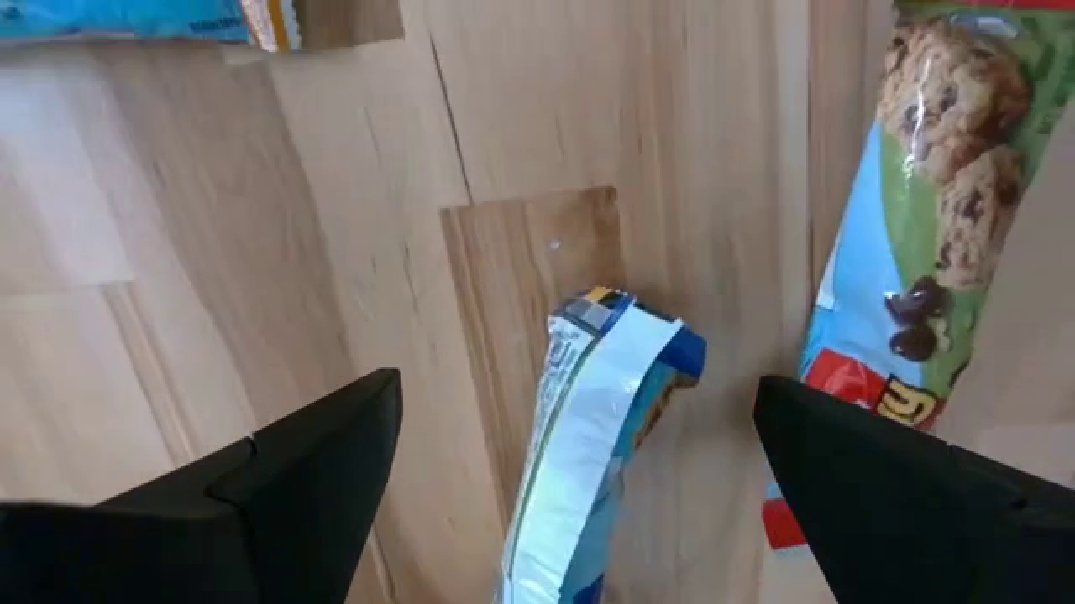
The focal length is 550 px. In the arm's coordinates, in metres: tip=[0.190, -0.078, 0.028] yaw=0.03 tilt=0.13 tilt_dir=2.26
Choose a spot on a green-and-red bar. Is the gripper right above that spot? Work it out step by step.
Green-and-red bar: at (916, 237)
Going straight down, the gripper lands at: (592, 401)
Gap right in the image ~ 0.063 m
Gap up in the image ~ 0.032 m
Image right, in the arm's axes = (cos(yaw), sin(yaw)) = (cos(0.03), sin(0.03)) = (1.000, 0.030)
Image up, in the arm's axes = (-sin(yaw), cos(yaw)) = (-0.030, 1.000)
Move = gap right * image right + gap up * image up = 0.063 * (1.000, 0.030) + 0.032 * (-0.030, 1.000) = (0.062, 0.034) m
New position = tip + move = (0.190, -0.078) + (0.062, 0.034) = (0.252, -0.044) m
Distance to move = sqrt(0.062**2 + 0.034**2) = 0.071 m
Lined up (within 0.02 m)? 0.071 >= 0.02, so no
